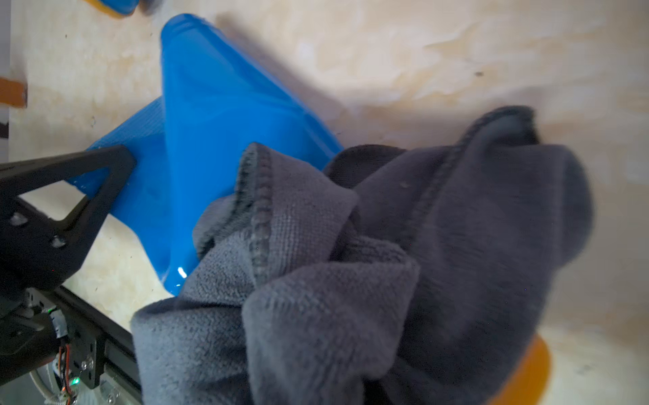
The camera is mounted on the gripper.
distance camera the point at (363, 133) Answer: 149 millimetres
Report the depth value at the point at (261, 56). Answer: 180 millimetres
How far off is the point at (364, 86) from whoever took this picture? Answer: 148 millimetres
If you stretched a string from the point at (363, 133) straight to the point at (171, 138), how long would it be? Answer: 120 millimetres
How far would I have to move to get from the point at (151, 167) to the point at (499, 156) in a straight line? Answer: 213 millimetres
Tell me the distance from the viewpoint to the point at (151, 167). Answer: 165 millimetres
